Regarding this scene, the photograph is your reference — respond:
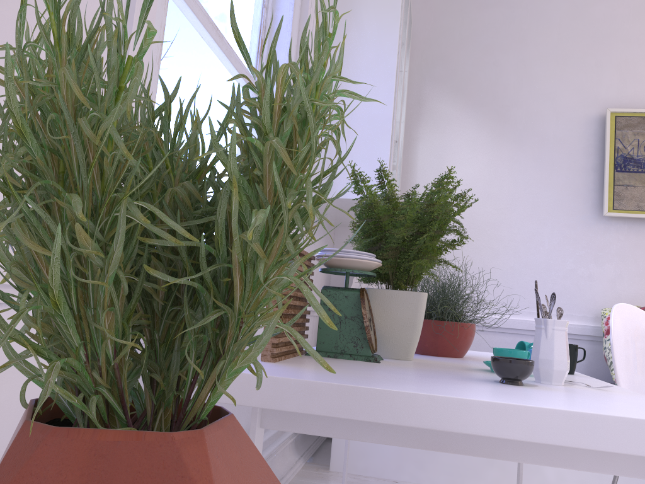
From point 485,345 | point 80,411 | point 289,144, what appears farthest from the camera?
point 485,345

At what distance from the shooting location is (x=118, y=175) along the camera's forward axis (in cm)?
23

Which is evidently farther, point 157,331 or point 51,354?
point 157,331

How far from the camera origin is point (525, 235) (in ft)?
10.7

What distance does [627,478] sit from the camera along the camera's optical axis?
2.35 metres

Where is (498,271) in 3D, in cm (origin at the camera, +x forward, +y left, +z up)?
(327, -103, -17)

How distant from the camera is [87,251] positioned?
207 mm

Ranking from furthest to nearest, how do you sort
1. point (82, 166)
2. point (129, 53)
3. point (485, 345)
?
point (485, 345) → point (129, 53) → point (82, 166)

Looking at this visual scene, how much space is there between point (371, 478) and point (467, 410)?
190 centimetres

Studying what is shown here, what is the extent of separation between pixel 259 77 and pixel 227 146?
46 millimetres

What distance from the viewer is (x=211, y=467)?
0.22 metres

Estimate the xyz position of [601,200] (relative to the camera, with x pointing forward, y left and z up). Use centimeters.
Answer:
(322, -161, 24)

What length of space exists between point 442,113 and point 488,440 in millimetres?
2852

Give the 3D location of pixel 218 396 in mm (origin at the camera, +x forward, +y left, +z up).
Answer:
(259, 48, -72)

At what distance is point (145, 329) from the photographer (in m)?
0.28

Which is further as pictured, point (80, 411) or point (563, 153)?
point (563, 153)

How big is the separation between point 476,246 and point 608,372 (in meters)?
0.99

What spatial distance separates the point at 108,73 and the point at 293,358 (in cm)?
103

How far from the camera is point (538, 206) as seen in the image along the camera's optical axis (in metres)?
3.28

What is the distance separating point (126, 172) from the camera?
10.7 inches

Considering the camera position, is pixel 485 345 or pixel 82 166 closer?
pixel 82 166

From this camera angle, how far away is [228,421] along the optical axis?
261mm

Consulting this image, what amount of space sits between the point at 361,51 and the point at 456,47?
1157 millimetres
